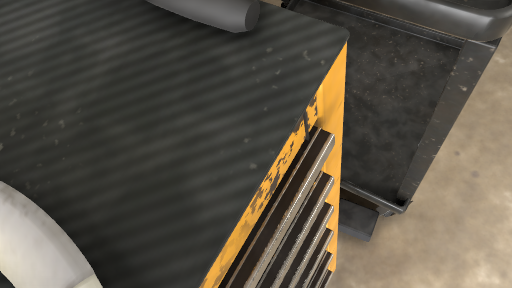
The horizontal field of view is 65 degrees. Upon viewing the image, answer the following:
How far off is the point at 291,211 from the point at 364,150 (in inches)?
39.58

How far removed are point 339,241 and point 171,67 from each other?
3.532ft

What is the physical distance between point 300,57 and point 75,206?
15.5cm

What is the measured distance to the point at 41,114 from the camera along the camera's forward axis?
258mm

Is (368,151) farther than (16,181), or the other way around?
(368,151)

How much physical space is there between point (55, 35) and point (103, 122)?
0.09 meters

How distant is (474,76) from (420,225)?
0.73 metres

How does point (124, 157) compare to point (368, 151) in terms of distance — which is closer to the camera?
point (124, 157)

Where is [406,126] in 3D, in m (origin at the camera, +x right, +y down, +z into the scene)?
(0.453, -0.053, 1.221)

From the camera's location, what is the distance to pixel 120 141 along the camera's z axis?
0.24m

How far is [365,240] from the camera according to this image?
3.942ft

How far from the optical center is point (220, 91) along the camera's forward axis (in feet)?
0.79

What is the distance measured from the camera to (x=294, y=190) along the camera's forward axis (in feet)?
0.85

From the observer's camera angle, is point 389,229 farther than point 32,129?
Yes

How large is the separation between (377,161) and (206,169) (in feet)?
3.42

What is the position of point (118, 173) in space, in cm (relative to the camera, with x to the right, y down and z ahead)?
(-7.8, 1.7, 23.0)

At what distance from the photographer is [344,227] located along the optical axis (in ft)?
3.85

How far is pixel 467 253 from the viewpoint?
1155 millimetres

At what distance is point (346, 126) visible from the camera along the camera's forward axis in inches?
49.39

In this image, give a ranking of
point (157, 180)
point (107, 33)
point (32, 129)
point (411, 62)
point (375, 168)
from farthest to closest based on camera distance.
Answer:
point (411, 62)
point (375, 168)
point (107, 33)
point (32, 129)
point (157, 180)

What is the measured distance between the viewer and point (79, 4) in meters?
0.30

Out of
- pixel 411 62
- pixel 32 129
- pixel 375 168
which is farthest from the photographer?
pixel 411 62

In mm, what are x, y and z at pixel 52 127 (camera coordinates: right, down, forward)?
(-126, -10, 252)
